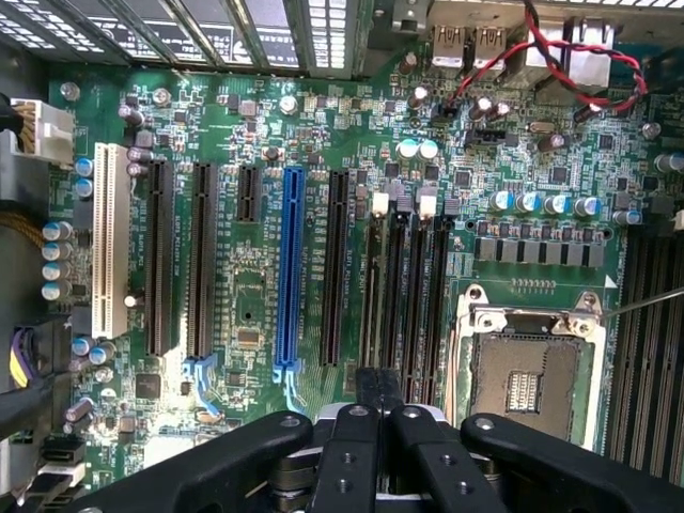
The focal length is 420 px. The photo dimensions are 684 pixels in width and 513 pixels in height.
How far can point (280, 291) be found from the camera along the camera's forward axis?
0.20 meters

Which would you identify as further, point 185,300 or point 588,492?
point 185,300

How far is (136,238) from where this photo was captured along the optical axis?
0.20m

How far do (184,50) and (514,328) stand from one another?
0.20 metres

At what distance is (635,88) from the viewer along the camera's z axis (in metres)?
0.20

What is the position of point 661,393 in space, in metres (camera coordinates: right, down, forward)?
(0.157, 0.065, 0.204)

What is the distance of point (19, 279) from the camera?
7.39 inches

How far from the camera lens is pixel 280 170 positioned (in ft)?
0.64

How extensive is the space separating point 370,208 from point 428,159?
0.113 feet

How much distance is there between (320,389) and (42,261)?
5.72 inches

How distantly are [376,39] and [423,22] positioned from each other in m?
0.02

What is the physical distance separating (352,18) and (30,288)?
183 mm

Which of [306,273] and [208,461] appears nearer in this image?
[208,461]

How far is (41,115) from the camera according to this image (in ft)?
0.56

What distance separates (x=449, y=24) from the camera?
0.567 feet

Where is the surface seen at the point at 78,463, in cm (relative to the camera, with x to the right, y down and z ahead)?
(-12.8, 9.8, 20.2)

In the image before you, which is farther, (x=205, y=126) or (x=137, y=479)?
(x=205, y=126)

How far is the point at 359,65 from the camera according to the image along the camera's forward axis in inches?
7.07

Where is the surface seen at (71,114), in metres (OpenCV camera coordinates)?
(-0.123, -0.067, 0.189)

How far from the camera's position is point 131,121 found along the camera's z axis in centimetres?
18.6

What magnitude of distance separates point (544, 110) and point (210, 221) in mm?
164
